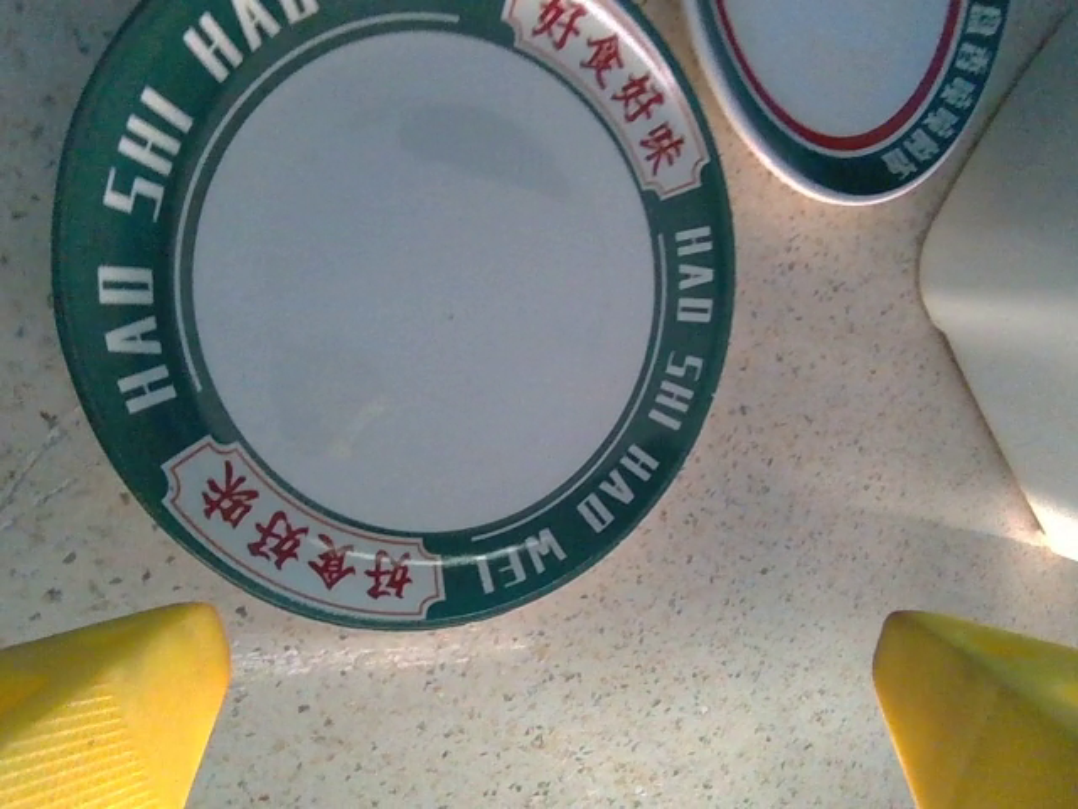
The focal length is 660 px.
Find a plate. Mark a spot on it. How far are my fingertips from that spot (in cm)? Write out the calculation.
Where the fingertips would meet: at (547, 644), depth ≈ 9.3 cm
Plate: at (394, 257), depth ≈ 17.0 cm
Ahead = object depth - fingertip depth = 17.0 - 9.3 = 7.7 cm
Right of the fingertips ≈ -3.9 cm
Down from the fingertips ≈ -7.2 cm
Straight-line distance = √(ahead² + right² + down²) = √(7.7² + (-3.9)² + (-7.2)²) = 11.2 cm
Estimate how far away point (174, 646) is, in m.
0.082
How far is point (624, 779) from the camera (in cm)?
25.4
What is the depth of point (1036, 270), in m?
0.247
